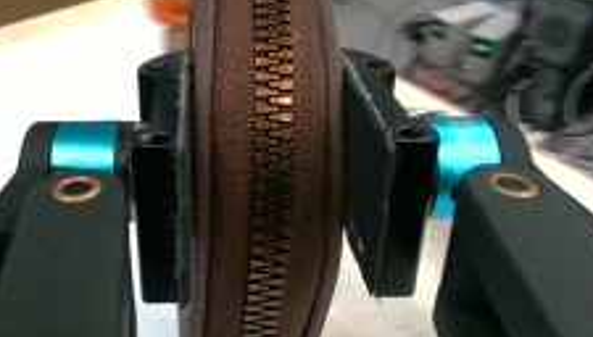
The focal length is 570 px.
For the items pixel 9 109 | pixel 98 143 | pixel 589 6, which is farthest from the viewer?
pixel 589 6

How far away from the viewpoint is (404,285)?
0.098 meters

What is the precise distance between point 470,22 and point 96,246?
1777 millimetres

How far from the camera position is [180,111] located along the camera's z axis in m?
0.092

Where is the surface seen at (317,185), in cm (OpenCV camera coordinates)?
(0.3, 0.3, 9.6)

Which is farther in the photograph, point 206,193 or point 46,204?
point 206,193

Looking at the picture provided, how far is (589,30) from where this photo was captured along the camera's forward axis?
4.520 ft

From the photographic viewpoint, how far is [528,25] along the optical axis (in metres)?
1.470

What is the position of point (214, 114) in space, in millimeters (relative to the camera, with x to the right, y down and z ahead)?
(-13, -9, 91)

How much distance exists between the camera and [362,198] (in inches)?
3.81

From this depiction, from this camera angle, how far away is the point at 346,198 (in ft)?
0.332

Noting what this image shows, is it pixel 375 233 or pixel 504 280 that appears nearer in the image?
pixel 504 280

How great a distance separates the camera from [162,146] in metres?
0.084

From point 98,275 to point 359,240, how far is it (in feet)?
0.172

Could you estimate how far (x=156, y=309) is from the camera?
29.2 centimetres

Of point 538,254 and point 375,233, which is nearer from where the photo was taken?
point 538,254

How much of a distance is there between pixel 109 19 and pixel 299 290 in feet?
1.705

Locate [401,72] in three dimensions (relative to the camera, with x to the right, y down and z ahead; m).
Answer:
(0.315, -0.297, 1.805)

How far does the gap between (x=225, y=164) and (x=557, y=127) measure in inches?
62.93

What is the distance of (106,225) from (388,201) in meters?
0.043

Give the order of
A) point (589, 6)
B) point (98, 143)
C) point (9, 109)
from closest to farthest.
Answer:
1. point (98, 143)
2. point (9, 109)
3. point (589, 6)

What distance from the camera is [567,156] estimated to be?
4.865 feet

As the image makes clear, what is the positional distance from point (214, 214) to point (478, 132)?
0.045m
